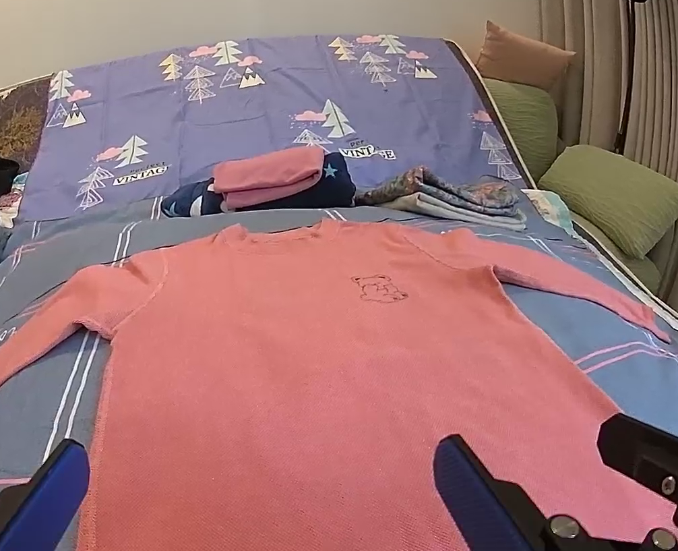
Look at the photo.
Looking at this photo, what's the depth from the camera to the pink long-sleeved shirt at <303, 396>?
10.5 inches
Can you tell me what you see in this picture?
A pink long-sleeved top is spread out on a bed with blue-grey bedding, with folded fabric items, a purple cloth printed with trees and some green cushions behind it, and your gripper's jaws at the bottom.
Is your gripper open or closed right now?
It's open
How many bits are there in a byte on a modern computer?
Eight bits
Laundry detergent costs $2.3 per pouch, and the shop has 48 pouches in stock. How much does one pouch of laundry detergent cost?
One pouch of laundry detergent costs $2.3.
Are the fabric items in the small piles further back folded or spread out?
They are folded.
